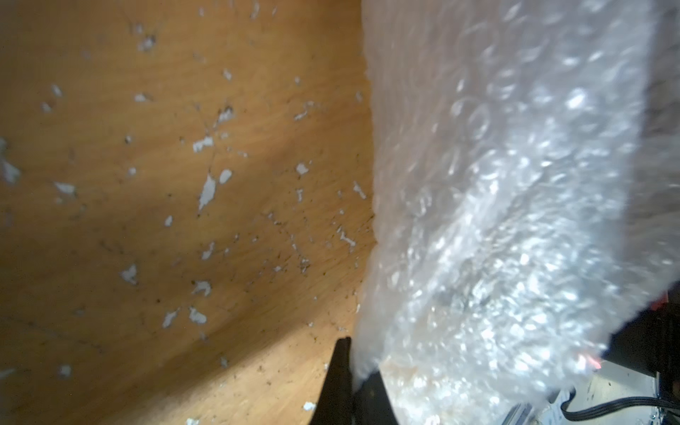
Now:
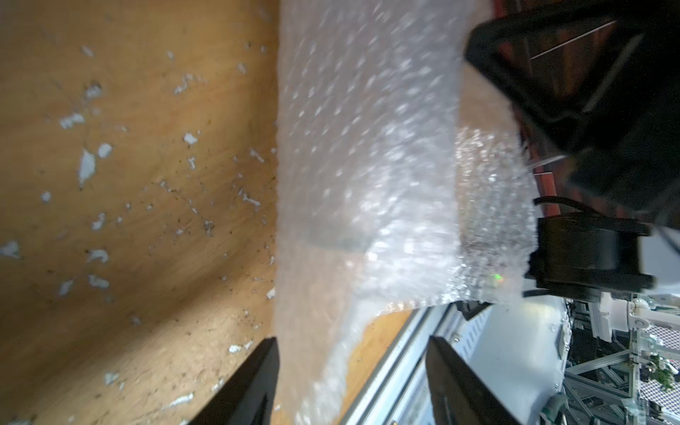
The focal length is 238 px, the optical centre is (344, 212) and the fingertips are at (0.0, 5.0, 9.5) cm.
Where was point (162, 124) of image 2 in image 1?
[279, 151]
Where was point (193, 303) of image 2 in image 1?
[278, 350]
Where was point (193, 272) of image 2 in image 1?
[283, 314]
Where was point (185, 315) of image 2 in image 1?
[269, 362]
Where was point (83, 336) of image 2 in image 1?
[175, 374]
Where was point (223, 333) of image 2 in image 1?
[301, 386]
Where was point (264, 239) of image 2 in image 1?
[354, 284]
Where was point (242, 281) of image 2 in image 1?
[327, 329]
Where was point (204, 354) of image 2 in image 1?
[280, 409]
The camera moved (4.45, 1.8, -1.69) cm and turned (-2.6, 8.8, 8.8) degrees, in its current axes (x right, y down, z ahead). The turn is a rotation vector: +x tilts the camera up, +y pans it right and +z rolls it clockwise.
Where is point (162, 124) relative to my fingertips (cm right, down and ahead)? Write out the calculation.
Same point in image 1: (279, 151)
Lens distortion: small
With the camera's turn undone = (279, 151) rotated by (2.6, -8.8, -8.8) degrees = (226, 150)
Disparity in x = 226 - 162 = 64 px
Pixels from centre = 226 - 344 = -118 px
Depth = (focal length · move right - pixels from centre · move ahead) / disparity = (238 · 4.45 - (-118) · (-1.69)) / 64 = (1059.1 - 199.42) / 64 = 859.68 / 64 = 13.4 cm
Right of the camera ≈ -10.2 cm
Down from the camera ≈ -4.7 cm
From the fingertips = (right, down, depth) - fingertips = (-10.2, -4.7, 13.4) - (0.0, 5.0, 9.5) = (-10.2, -9.7, 3.9) cm
Is that point where the fingertips would close? no
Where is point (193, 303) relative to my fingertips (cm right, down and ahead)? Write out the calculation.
Same point in image 1: (278, 350)
Lens distortion: small
With the camera's turn undone = (278, 350) rotated by (2.6, -8.8, -8.8) degrees = (261, 354)
Disparity in x = 261 - 193 = 68 px
Pixels from centre = 261 - 344 = -83 px
Depth = (focal length · move right - pixels from centre · move ahead) / disparity = (238 · 4.45 - (-83) · (-1.69)) / 68 = (1059.1 - 140.27) / 68 = 918.83 / 68 = 13.5 cm
Right of the camera ≈ -8.6 cm
Down from the camera ≈ 4.8 cm
From the fingertips = (right, down, depth) - fingertips = (-8.6, 4.8, 13.5) - (0.0, 5.0, 9.5) = (-8.6, -0.2, 4.0) cm
Is that point where the fingertips would close? no
